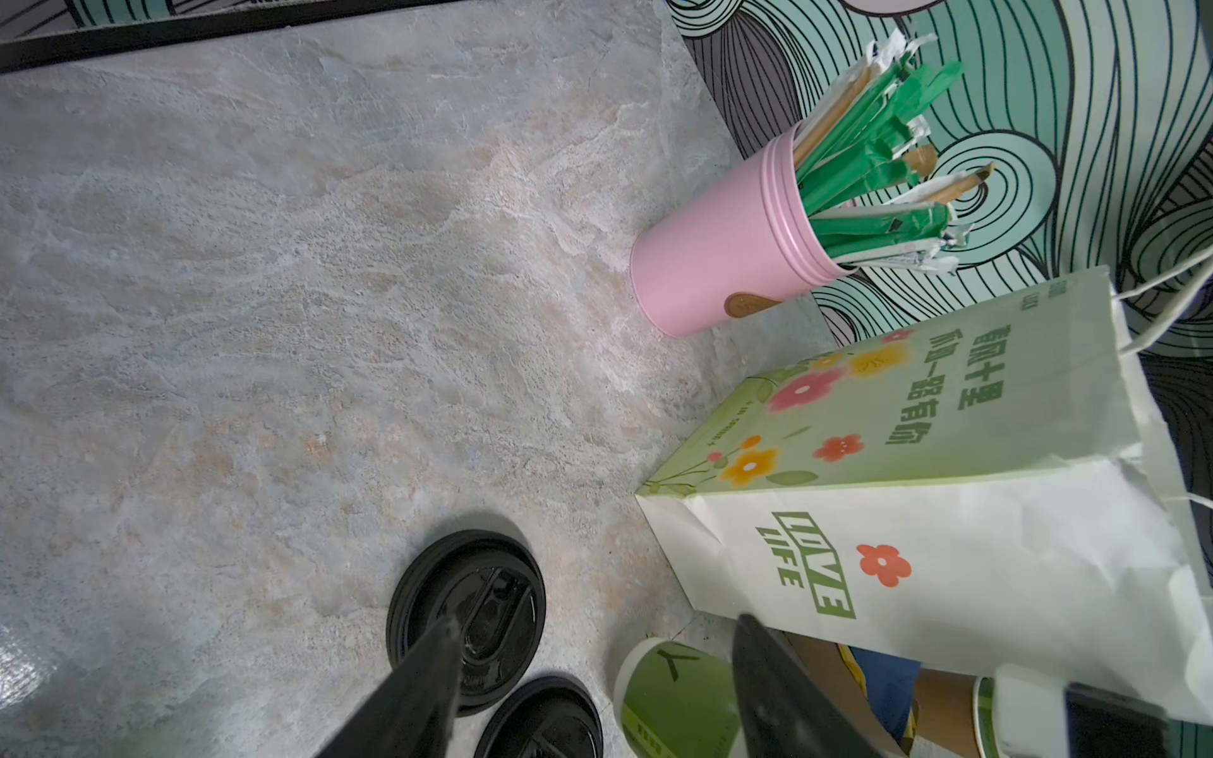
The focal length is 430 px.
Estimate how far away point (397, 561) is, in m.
0.24
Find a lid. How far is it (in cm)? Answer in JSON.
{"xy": [474, 577], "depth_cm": 23.2}
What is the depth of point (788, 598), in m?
0.28
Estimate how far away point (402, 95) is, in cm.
29.2
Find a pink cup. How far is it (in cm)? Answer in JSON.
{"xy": [730, 256], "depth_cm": 31.5}
